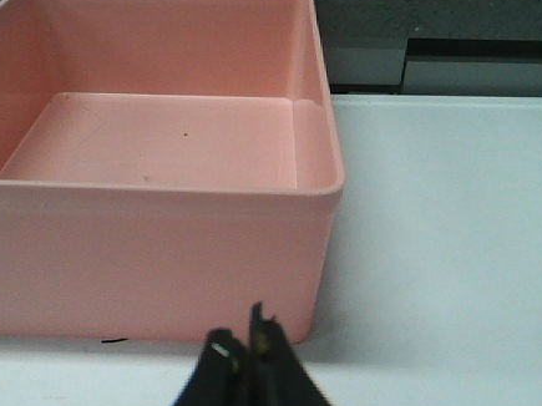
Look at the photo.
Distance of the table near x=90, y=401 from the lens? 0.288 metres.
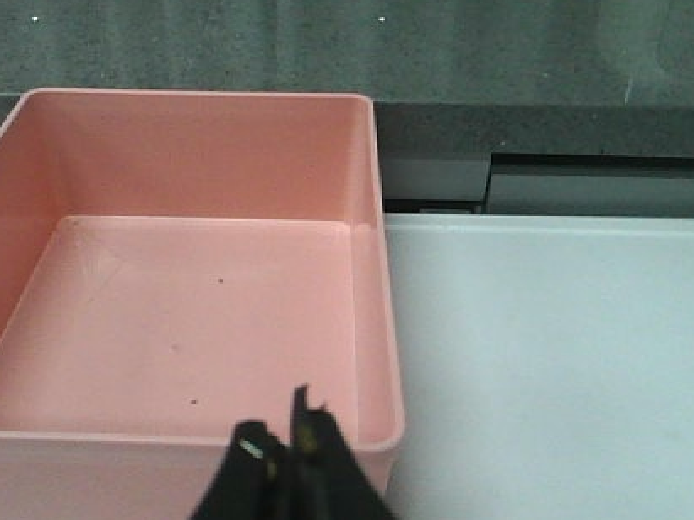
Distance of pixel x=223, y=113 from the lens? 0.567 metres.
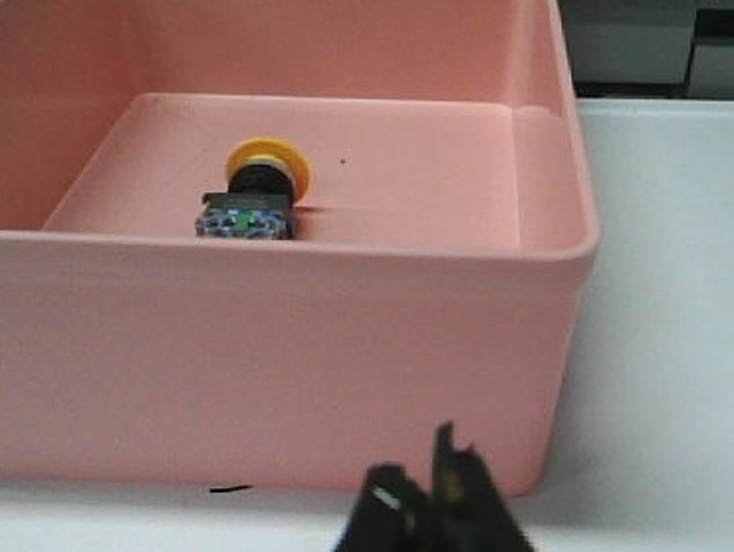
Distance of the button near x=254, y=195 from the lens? 0.416 metres.
